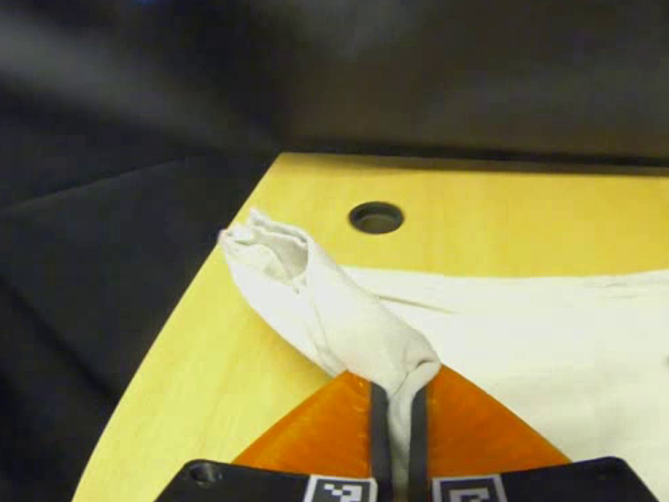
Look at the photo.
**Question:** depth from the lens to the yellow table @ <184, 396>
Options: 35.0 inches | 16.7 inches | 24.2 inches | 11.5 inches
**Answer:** 11.5 inches

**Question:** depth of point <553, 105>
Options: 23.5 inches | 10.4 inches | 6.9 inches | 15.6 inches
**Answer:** 15.6 inches

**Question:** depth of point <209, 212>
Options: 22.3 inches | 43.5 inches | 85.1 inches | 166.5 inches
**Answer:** 22.3 inches

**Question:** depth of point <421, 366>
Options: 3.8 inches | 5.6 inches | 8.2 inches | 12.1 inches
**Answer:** 5.6 inches

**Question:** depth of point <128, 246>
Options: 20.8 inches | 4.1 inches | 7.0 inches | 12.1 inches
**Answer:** 20.8 inches

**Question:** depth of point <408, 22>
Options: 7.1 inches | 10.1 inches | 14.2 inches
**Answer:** 14.2 inches

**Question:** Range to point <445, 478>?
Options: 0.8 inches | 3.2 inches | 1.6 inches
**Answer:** 3.2 inches

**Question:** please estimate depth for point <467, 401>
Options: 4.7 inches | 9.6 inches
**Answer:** 4.7 inches

